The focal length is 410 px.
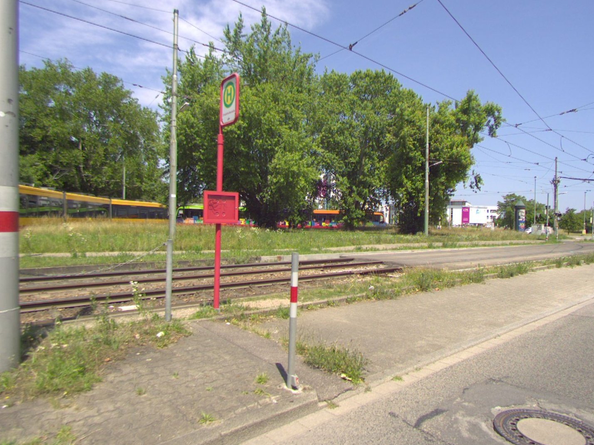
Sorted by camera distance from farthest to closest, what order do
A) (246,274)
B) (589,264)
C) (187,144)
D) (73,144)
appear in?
(73,144) > (187,144) > (589,264) > (246,274)

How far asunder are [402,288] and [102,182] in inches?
2759

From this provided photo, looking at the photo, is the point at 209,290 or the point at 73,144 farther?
the point at 73,144

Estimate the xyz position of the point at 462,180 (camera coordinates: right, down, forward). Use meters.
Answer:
(15.01, -3.67, 36.98)

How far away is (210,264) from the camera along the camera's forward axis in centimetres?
1286

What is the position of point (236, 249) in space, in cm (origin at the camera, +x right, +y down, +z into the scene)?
(-226, 97, 1546)

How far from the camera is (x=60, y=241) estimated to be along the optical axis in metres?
16.3

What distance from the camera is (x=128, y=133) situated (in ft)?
210

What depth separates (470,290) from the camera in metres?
8.91

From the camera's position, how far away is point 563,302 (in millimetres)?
8055

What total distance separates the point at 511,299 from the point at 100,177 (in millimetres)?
62566

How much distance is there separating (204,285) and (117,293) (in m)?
1.73

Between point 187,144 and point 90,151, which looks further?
point 90,151

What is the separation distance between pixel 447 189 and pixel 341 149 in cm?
1768

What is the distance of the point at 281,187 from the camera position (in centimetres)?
3559

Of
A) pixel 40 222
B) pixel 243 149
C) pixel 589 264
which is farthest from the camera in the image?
pixel 243 149

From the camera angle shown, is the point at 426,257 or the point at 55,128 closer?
the point at 426,257

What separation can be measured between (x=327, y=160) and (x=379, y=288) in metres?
34.8

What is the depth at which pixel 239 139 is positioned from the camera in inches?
1410

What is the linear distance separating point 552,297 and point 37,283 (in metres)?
11.2

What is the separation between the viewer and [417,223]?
126ft

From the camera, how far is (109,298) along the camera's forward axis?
24.6 ft

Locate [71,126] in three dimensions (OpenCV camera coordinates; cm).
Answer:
(-3123, -1290, 5831)
